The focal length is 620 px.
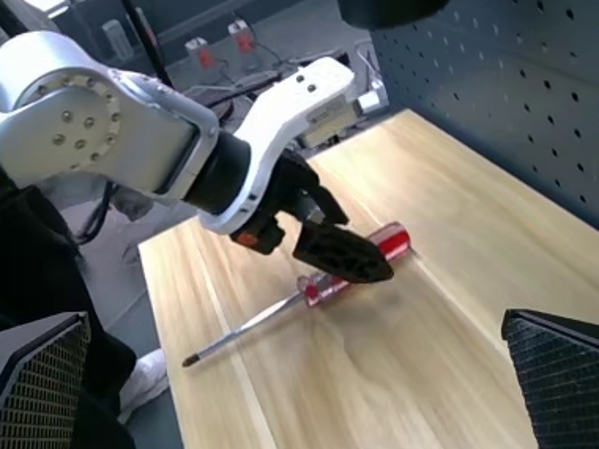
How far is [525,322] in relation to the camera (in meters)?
0.103

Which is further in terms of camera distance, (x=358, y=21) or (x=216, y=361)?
(x=216, y=361)

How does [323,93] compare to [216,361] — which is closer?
[323,93]

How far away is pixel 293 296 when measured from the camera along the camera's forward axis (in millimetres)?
445

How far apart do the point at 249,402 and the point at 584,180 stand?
0.815 feet

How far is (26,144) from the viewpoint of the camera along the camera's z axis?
0.285 m

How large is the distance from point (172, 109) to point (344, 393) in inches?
7.48

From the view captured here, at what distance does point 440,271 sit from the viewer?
424 mm

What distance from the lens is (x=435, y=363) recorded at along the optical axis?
1.191ft

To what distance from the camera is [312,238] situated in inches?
15.27

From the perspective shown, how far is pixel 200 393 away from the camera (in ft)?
1.328

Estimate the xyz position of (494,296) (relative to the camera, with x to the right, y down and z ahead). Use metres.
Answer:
(0.118, 0.045, 0.390)

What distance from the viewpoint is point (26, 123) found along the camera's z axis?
279 mm

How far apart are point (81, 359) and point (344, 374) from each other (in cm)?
29.7

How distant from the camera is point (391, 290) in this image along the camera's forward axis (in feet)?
1.398

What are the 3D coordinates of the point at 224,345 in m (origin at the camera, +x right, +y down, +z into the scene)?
(-0.053, 0.086, 0.435)

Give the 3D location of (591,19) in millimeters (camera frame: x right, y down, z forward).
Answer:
(145, -101, 333)

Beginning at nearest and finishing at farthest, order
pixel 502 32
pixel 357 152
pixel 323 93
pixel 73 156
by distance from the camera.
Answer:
pixel 73 156
pixel 323 93
pixel 502 32
pixel 357 152

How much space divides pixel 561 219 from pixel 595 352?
36.6 cm

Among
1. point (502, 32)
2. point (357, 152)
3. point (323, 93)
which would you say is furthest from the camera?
point (357, 152)

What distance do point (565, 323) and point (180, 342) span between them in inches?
15.30

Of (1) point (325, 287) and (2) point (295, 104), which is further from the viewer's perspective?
(1) point (325, 287)

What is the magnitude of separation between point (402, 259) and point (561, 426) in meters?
0.360
